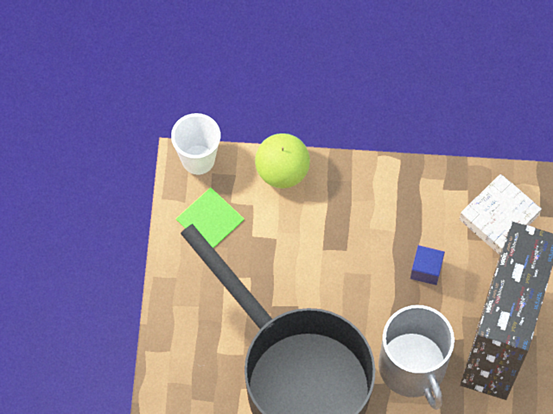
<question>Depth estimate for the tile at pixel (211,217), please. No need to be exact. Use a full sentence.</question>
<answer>The camera sees the tile at pixel (211,217) at a depth of 2.4 meters.</answer>
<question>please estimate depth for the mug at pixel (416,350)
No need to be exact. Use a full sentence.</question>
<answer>Relative to the camera, the mug at pixel (416,350) sits at a depth of 2.3 meters.</answer>
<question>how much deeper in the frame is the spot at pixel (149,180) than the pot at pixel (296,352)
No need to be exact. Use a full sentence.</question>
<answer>The spot at pixel (149,180) sits deeper in the scene than the pot at pixel (296,352), by 1.0 meters.</answer>
